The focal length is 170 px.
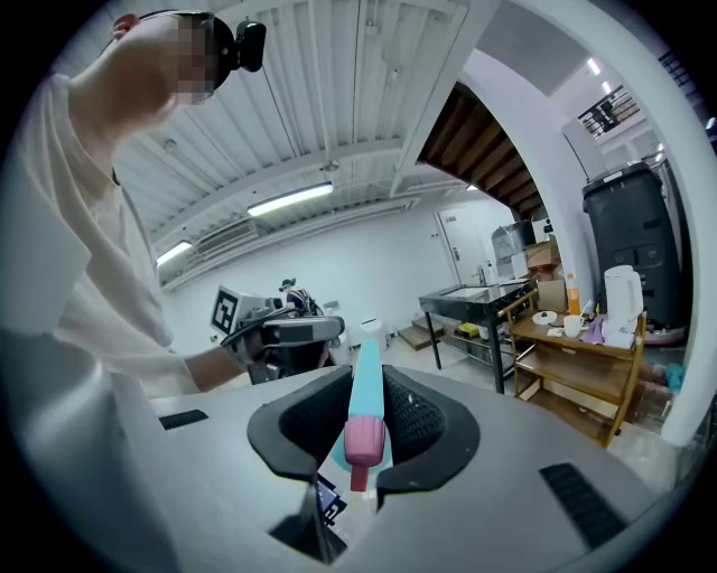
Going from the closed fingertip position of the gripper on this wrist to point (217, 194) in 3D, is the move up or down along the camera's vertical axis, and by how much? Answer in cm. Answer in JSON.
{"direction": "up", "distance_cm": 120.9}

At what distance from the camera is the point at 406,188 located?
2.956m

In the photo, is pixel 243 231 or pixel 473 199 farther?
pixel 473 199

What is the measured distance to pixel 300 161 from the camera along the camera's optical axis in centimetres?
168.0

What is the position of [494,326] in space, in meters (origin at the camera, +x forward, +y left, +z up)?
(0.789, -0.704, -0.227)

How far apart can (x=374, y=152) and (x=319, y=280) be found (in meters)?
2.362

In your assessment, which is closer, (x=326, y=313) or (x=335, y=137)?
(x=335, y=137)

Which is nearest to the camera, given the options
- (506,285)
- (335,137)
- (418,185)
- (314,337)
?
(314,337)

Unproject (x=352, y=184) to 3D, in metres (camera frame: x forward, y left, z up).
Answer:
(2.304, 0.211, 1.509)

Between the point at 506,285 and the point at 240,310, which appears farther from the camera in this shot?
the point at 506,285

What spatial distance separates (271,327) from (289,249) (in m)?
3.422

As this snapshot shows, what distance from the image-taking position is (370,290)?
332.2 centimetres

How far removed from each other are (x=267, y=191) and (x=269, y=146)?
2.639ft

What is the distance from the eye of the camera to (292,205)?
2669mm

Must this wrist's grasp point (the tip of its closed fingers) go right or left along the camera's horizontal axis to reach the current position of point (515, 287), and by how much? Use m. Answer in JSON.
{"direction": "right", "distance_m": 0.945}

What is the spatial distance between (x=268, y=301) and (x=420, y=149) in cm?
253.9

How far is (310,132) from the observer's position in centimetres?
141.5

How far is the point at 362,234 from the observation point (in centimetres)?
335.9

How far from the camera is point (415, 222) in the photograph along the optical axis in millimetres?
3474

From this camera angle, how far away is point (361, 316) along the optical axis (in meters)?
3.282

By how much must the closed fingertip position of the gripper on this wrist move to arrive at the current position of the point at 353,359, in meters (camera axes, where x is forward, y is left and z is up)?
(2.702, 0.220, -1.257)

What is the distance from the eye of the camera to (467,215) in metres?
3.583

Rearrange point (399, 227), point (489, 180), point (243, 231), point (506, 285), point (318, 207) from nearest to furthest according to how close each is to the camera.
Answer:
1. point (506, 285)
2. point (489, 180)
3. point (243, 231)
4. point (318, 207)
5. point (399, 227)

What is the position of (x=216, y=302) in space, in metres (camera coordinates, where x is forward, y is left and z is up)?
(0.210, 0.230, -0.027)

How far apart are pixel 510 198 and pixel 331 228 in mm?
3358

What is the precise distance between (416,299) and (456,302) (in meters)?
2.342

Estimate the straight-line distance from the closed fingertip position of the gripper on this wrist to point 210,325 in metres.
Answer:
0.258
